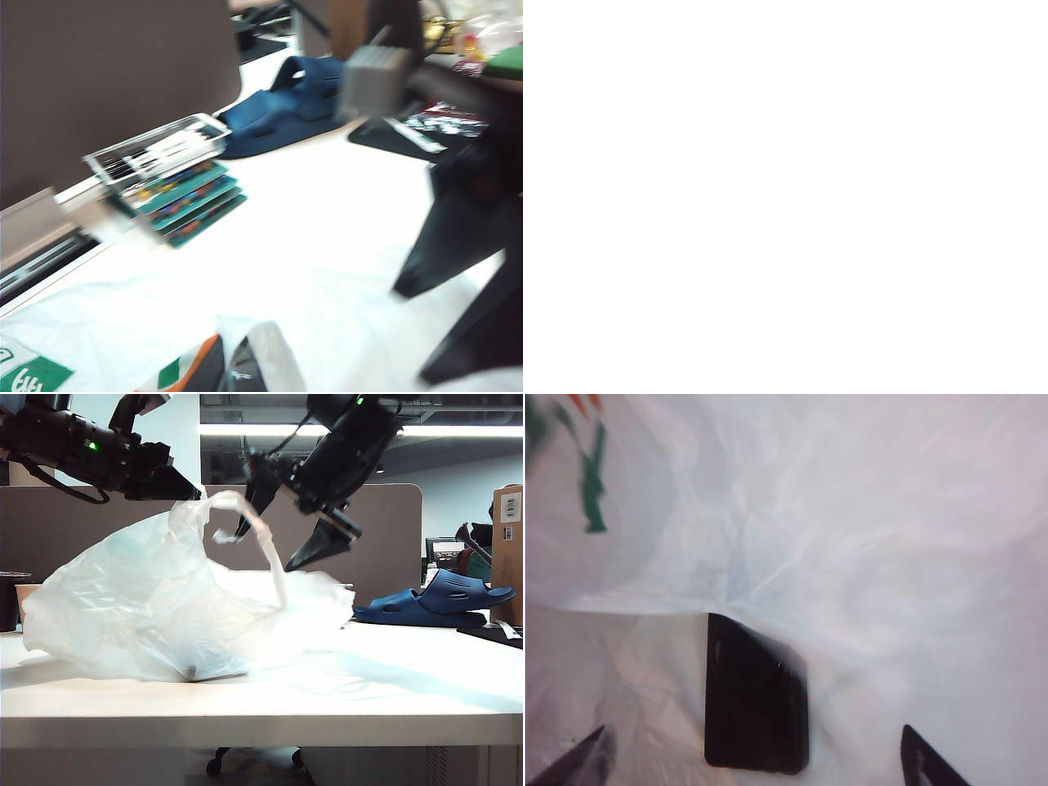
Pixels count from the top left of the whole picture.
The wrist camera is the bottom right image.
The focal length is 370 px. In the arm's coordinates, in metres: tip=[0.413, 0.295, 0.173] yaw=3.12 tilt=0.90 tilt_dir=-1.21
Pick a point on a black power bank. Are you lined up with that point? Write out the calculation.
Black power bank: at (755, 701)
Spot straight below the gripper: (878, 711)
Gap right in the picture: about -0.073 m
Gap up in the picture: about 0.003 m
Picture right, in the arm's axes = (cos(yaw), sin(yaw)) = (cos(3.12), sin(3.12)) = (-1.000, 0.022)
Picture up, in the arm's axes = (-sin(yaw), cos(yaw)) = (-0.022, -1.000)
Move = gap right * picture right + gap up * picture up = -0.073 * (-1.000, 0.022) + 0.003 * (-0.022, -1.000) = (0.073, -0.005) m
Goal = tip + move = (0.413, 0.295) + (0.073, -0.005) = (0.486, 0.290) m
Distance to move = sqrt(0.073^2 + (-0.005)^2) = 0.073 m
Lined up (within 0.02 m)? 0.073 >= 0.02, so no
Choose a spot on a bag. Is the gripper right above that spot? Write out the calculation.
Bag: at (852, 540)
Spot straight below the gripper: (878, 711)
Gap right in the picture: about -0.009 m
Gap up in the picture: about 0.103 m
Picture right, in the arm's axes = (cos(yaw), sin(yaw)) = (cos(3.12), sin(3.12)) = (-1.000, 0.022)
Picture up, in the arm's axes = (-sin(yaw), cos(yaw)) = (-0.022, -1.000)
Move = gap right * picture right + gap up * picture up = -0.009 * (-1.000, 0.022) + 0.103 * (-0.022, -1.000) = (0.007, -0.103) m
Goal = tip + move = (0.413, 0.295) + (0.007, -0.103) = (0.420, 0.192) m
Distance to move = sqrt(0.007^2 + (-0.103)^2) = 0.103 m
Lined up (within 0.02 m)? 0.103 >= 0.02, so no
